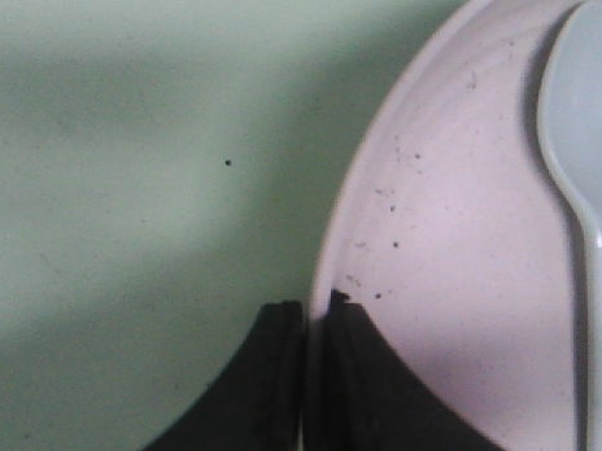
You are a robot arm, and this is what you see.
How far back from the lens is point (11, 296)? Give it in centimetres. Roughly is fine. 15 cm
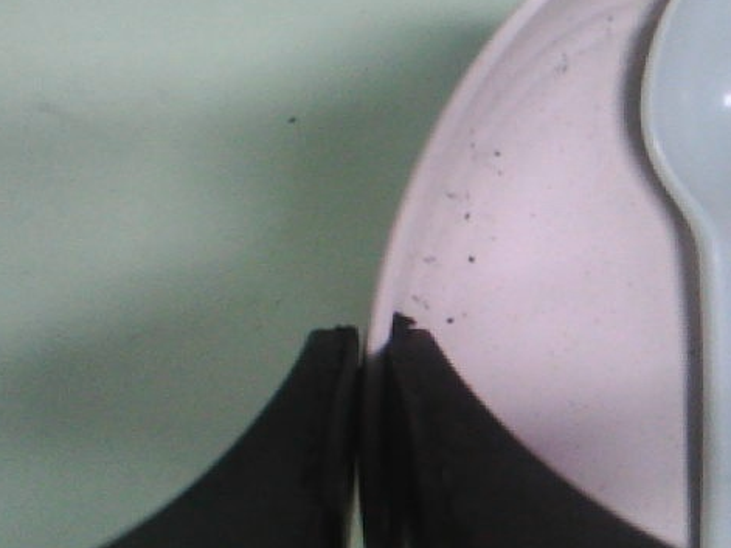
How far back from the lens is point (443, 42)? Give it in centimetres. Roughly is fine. 27 cm
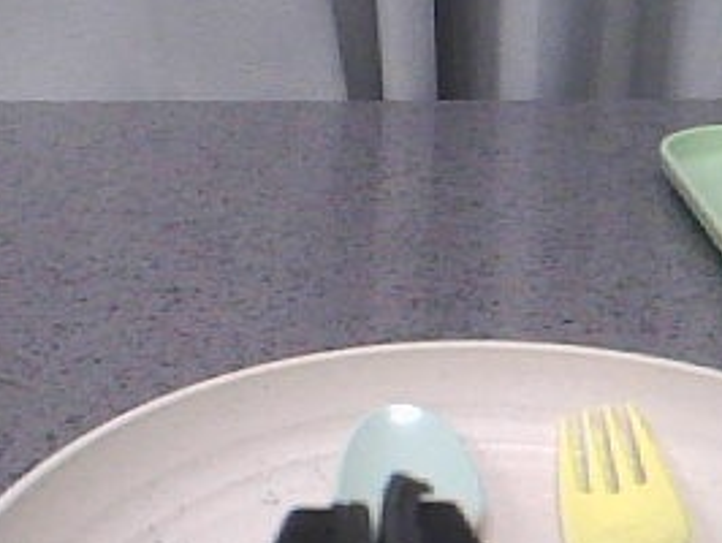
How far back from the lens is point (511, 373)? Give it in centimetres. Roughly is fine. 32 cm
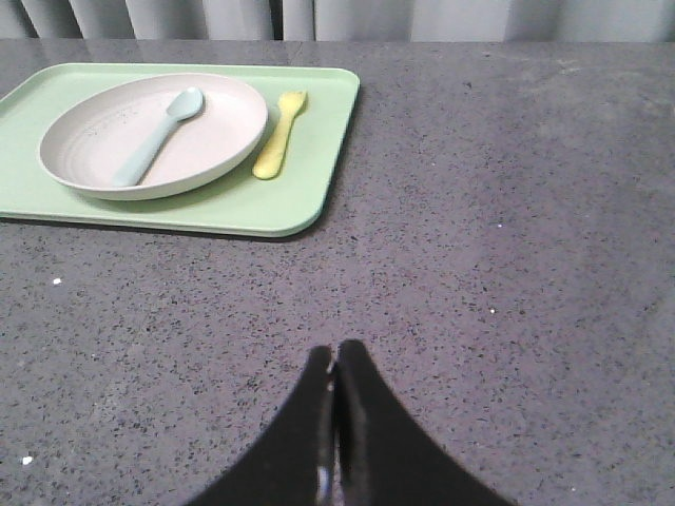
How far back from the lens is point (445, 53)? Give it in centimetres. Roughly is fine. 60 cm
